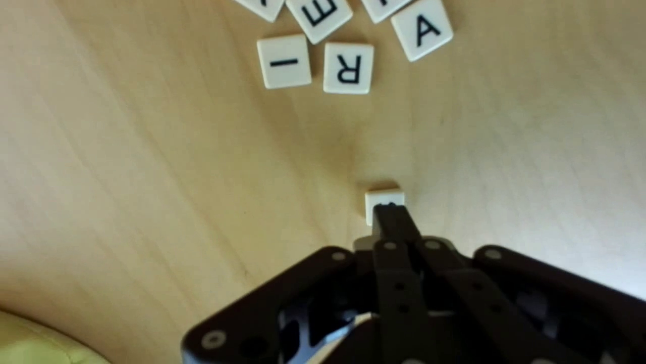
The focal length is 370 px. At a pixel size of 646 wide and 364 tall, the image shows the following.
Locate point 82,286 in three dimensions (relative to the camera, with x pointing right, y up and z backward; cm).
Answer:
(-13.1, -5.5, -19.9)

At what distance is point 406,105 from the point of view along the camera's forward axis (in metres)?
0.159

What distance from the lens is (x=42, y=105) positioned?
0.151 meters

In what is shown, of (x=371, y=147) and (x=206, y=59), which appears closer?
(x=206, y=59)

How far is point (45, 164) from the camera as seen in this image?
0.164m

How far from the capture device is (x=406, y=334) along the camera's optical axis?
0.078 m

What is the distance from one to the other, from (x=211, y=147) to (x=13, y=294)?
145mm

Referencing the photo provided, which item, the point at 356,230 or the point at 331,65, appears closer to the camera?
the point at 331,65

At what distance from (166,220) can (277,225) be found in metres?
0.054

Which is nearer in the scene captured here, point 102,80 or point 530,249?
point 102,80

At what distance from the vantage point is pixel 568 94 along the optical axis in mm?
160

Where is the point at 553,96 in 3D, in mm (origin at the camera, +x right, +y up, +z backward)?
(99, 38, -160)

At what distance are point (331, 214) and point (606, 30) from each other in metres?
0.138

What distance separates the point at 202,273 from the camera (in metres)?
0.199

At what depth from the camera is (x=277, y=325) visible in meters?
0.092

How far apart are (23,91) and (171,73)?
0.060 m

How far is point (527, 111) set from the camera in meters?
0.163

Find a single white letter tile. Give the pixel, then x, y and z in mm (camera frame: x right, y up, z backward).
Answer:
[379, 197], at (26, -6, -179)
